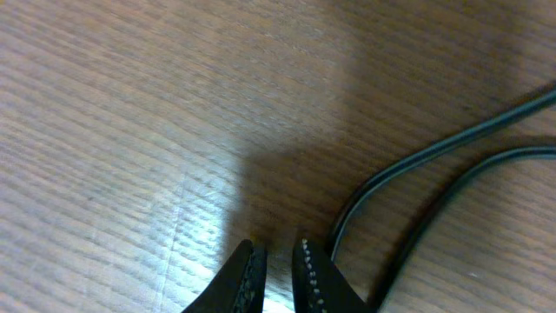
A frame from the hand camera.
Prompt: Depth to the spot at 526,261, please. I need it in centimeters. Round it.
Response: 9 centimeters

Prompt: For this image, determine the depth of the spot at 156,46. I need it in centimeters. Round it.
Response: 10 centimeters

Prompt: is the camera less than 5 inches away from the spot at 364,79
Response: yes

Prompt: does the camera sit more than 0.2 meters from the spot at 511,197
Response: no

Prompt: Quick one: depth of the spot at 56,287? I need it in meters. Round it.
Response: 0.11 meters

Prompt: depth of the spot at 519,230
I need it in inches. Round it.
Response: 4 inches

